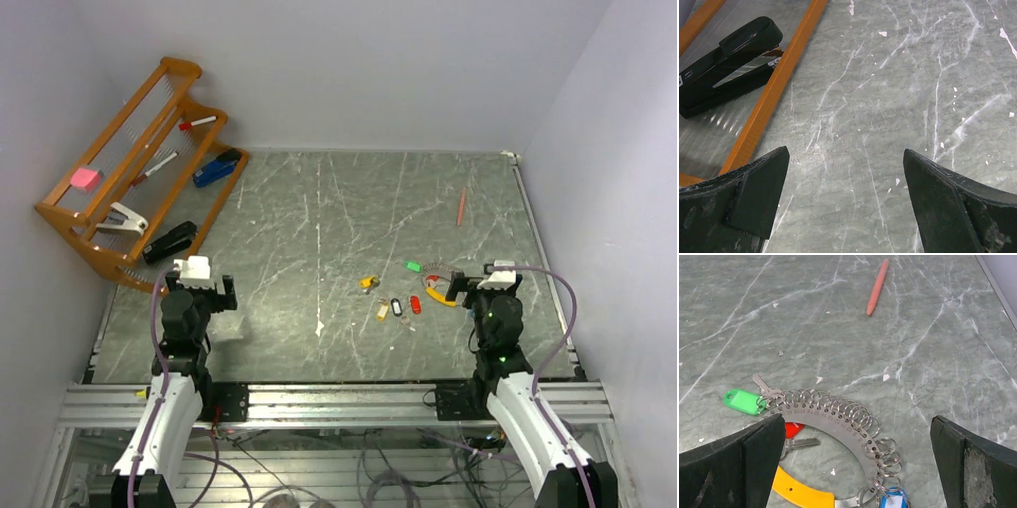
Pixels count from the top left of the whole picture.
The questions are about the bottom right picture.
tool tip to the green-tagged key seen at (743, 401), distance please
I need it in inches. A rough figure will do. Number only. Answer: 7
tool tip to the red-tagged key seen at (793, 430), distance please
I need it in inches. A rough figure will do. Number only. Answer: 5
